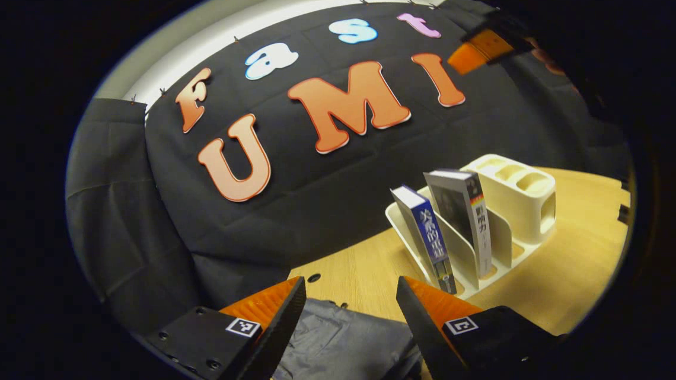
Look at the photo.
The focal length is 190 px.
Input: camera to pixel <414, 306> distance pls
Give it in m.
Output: 0.091 metres
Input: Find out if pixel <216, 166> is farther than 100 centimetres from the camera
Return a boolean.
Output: false
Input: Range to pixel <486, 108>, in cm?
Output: 48.4 centimetres
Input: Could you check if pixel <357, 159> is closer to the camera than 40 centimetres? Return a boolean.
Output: false
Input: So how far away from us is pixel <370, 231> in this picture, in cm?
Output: 71.9 centimetres
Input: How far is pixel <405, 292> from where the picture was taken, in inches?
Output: 4.5 inches
